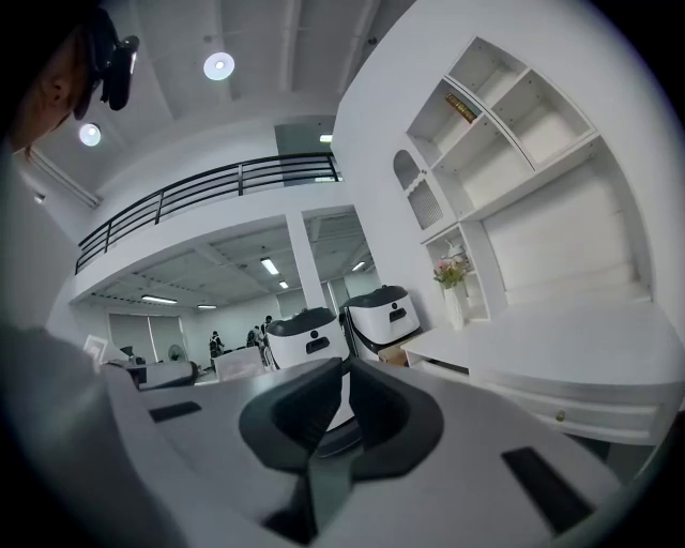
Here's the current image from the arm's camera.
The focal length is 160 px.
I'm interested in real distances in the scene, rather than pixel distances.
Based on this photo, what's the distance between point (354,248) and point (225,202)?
About 3897 mm, straight-line.

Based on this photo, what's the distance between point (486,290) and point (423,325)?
About 946 mm, straight-line.

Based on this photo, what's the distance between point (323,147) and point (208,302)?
About 6608 mm, straight-line.

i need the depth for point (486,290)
Its depth is about 635 mm.

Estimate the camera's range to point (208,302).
The camera is 4995 mm from point (208,302).

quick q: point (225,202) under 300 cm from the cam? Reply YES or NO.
YES.

